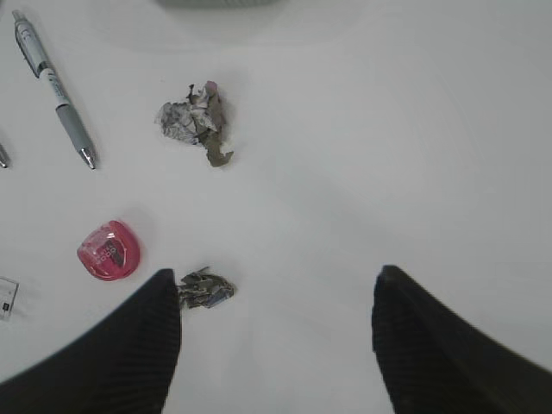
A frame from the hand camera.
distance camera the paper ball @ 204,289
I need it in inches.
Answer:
About 11.8in.
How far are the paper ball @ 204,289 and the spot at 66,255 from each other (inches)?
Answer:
~4.6in
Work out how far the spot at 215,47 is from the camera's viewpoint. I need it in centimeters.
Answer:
33.2cm.
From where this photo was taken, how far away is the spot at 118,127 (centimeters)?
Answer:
The camera is 33.5cm from the spot at 118,127.
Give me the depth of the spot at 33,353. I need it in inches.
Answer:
The spot at 33,353 sits about 12.8in away.
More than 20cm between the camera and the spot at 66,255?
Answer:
yes
